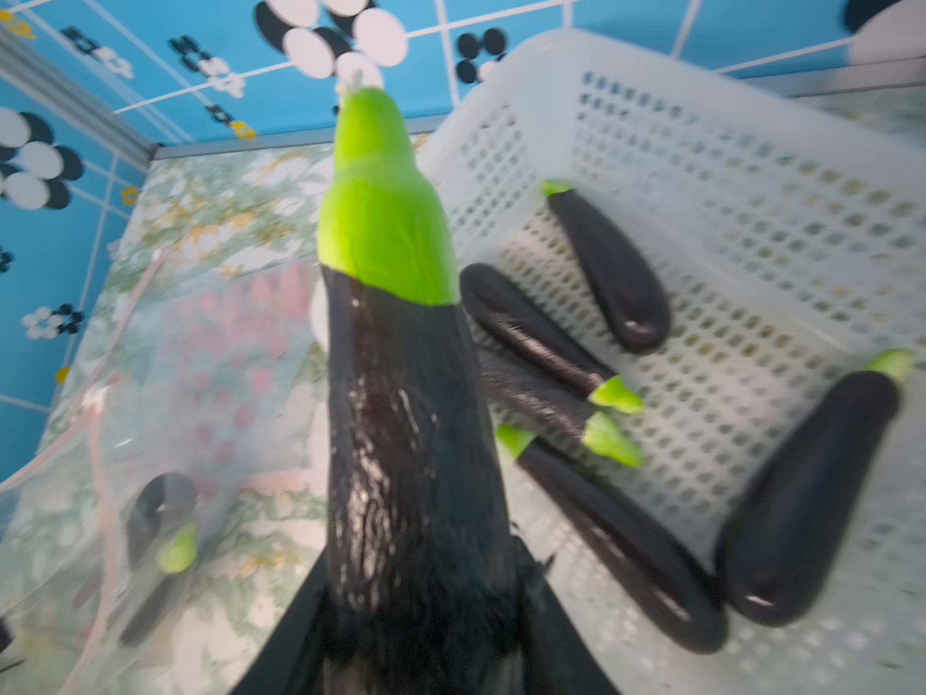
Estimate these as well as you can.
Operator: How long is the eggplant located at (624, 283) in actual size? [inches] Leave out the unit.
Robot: 4.7
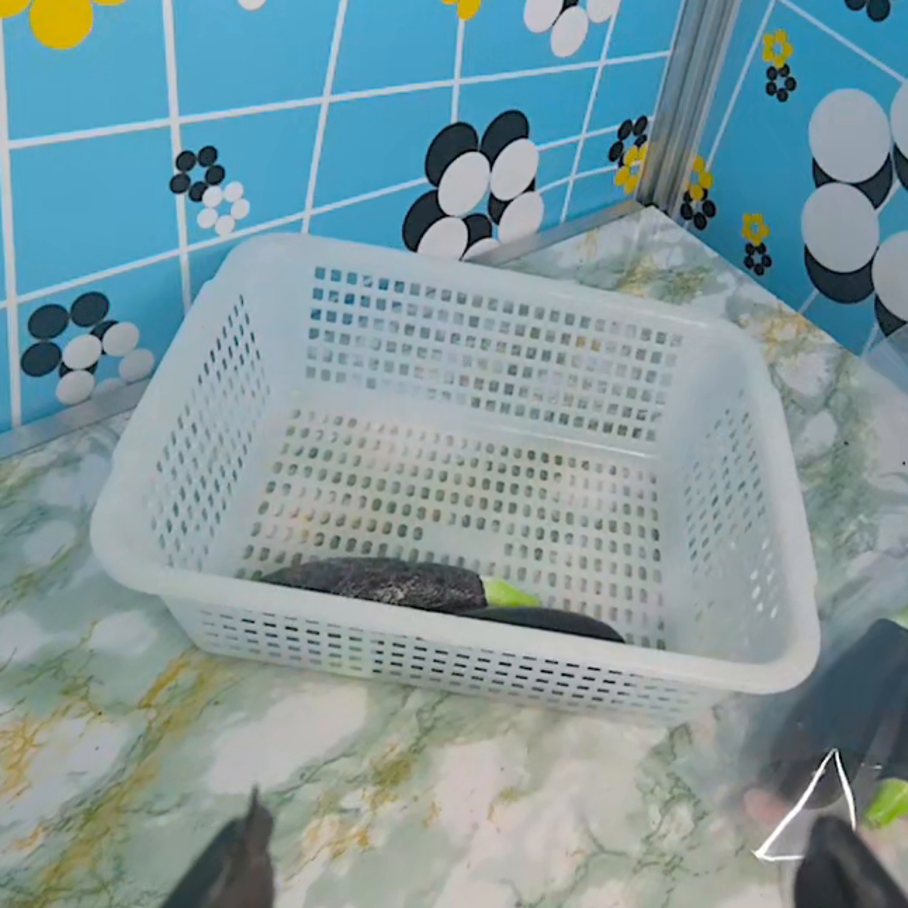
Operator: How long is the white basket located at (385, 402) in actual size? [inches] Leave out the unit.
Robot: 14.2
